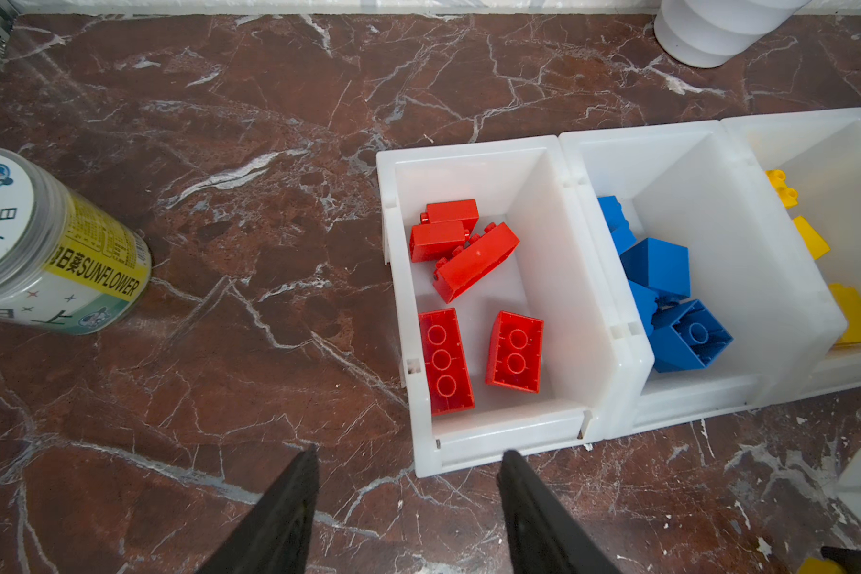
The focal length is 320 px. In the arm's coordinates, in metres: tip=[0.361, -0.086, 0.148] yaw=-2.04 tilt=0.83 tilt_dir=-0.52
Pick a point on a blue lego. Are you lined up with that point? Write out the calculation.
Blue lego: pixel (689, 339)
Where the gripper would land, going straight down: (393, 440)
Offset right in the picture ~ 0.196 m
Offset up in the picture ~ 0.058 m
Picture right, in the arm's axes = (cos(yaw), sin(yaw)) = (cos(-2.04), sin(-2.04)) = (-0.452, -0.892)
Picture up, in the arm's axes = (-sin(yaw), cos(yaw)) = (0.892, -0.452)
Move = offset right * picture right + offset up * picture up = 0.196 * (-0.452, -0.892) + 0.058 * (0.892, -0.452) = (-0.037, -0.201) m
Goal = tip + move = (0.361, -0.086) + (-0.037, -0.201) = (0.324, -0.287) m
Length of the move = sqrt((-0.037)**2 + (-0.201)**2) = 0.204 m
Lined up (within 0.02 m)? 0.204 >= 0.02, so no
